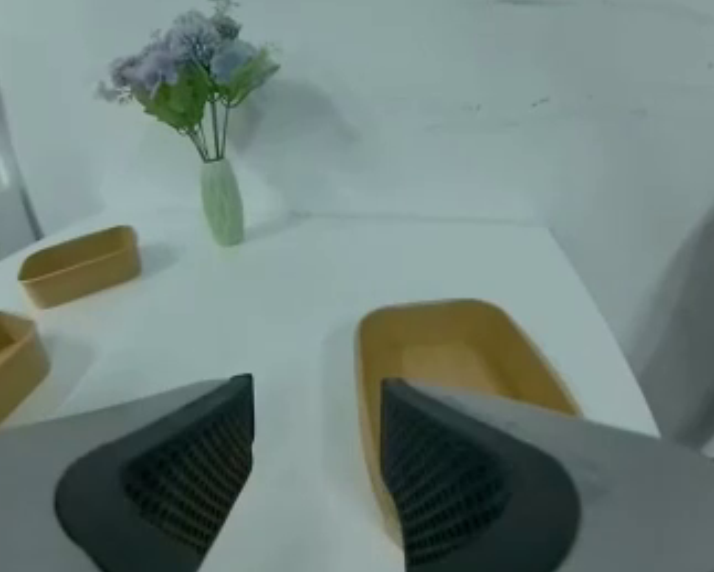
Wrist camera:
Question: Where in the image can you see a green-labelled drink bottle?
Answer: Not in view.

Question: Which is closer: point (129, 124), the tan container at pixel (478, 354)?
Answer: The tan container at pixel (478, 354).

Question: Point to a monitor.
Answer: Can't see any monitor.

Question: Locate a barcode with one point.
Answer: Can't see any barcode.

